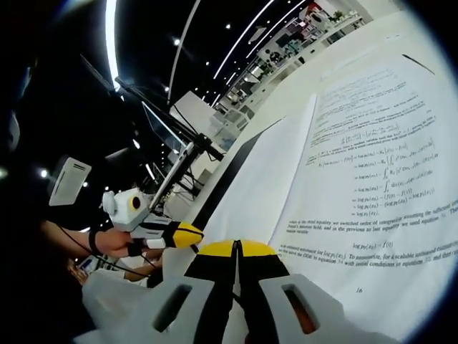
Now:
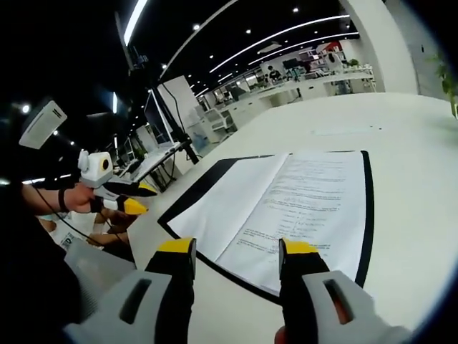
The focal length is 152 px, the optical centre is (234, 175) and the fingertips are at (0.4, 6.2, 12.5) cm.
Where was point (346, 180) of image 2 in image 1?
[408, 82]
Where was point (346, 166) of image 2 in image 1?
[395, 70]
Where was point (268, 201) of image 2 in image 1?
[315, 157]
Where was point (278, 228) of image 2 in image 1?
[357, 199]
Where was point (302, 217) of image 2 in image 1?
[390, 158]
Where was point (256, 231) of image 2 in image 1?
[310, 221]
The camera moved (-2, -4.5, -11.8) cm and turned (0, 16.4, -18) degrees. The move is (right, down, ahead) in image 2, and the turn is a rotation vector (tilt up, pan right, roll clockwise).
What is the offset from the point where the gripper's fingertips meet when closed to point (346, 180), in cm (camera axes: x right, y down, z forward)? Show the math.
Match in image 1: (408, 82)
Lens distortion: too large to triangulate
Estimated depth ~ 20.7 cm
Right of the camera ~ 19.1 cm
Down from the camera ~ 1.0 cm
From the fingertips = (right, down, depth) - fingertips = (19.1, 1.0, 20.7) - (0.4, 6.2, 12.5) = (18.7, -5.2, 8.2) cm
If I closed now, would that point be between the fingertips? no
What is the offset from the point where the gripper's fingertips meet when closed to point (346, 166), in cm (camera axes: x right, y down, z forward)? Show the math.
Match in image 1: (395, 70)
Lens distortion: too large to triangulate
Estimated depth ~ 23.2 cm
Right of the camera ~ 21.4 cm
Down from the camera ~ -1.6 cm
From the fingertips = (right, down, depth) - fingertips = (21.4, -1.6, 23.2) - (0.4, 6.2, 12.5) = (21.0, -7.8, 10.7) cm
If I closed now, would that point be between the fingertips? no
